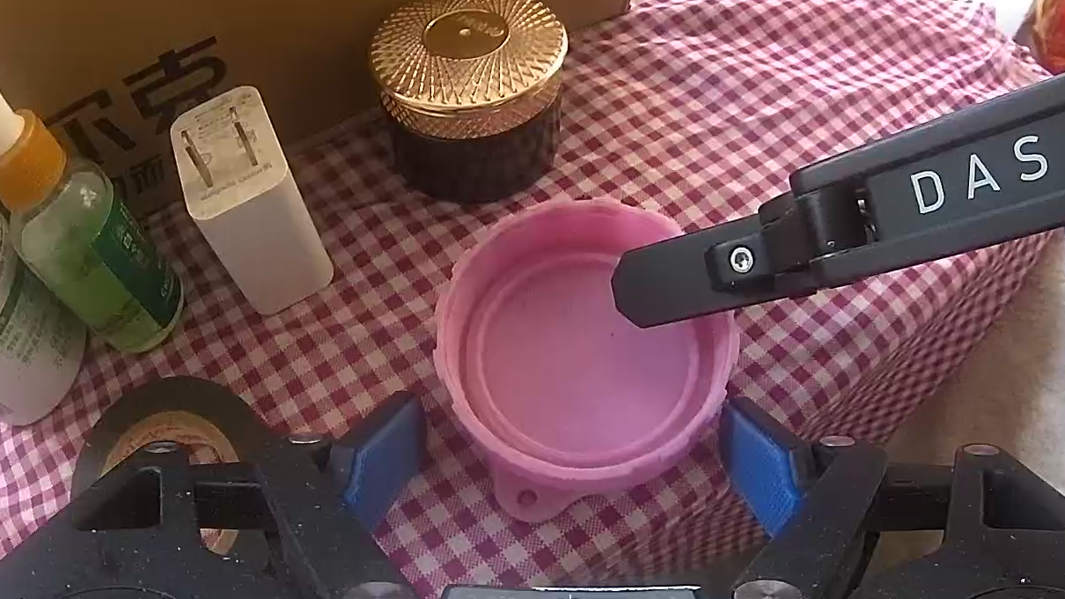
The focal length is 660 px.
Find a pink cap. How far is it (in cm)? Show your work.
Location: (585, 345)
Edge pixels: (510, 216), (653, 477)
Apparent size = sqrt((653 - 510)^2 + (477 - 216)^2) = 298 px
Actual size ≈ 6.7 cm
Distance from the camera = focal length * actual size / apparent size = 660 * 6.7 / 298 = 14.8 cm
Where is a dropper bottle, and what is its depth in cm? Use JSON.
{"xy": [83, 235], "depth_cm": 12.7}
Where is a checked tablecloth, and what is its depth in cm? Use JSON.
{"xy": [792, 59], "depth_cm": 24.6}
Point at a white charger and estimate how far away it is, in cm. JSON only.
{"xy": [249, 199], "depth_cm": 14.0}
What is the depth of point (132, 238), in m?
0.144
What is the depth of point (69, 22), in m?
0.125
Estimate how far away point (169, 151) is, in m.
0.176
